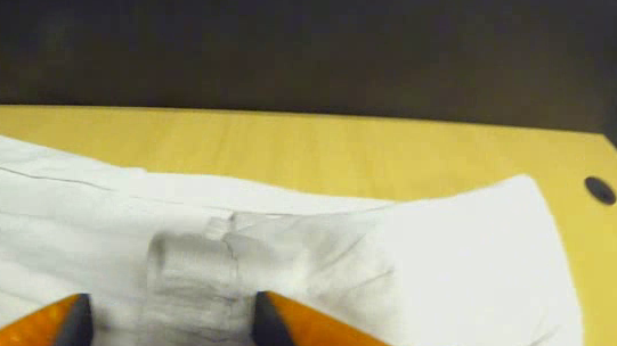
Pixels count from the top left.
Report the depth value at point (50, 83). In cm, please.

approximately 34.3 centimeters

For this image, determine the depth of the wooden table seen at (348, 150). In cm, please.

approximately 36.0 centimeters

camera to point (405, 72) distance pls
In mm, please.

approximately 366 millimeters

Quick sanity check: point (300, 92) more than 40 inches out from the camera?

no

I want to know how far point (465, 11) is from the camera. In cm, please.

approximately 31.2 centimeters

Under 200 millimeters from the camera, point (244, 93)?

no

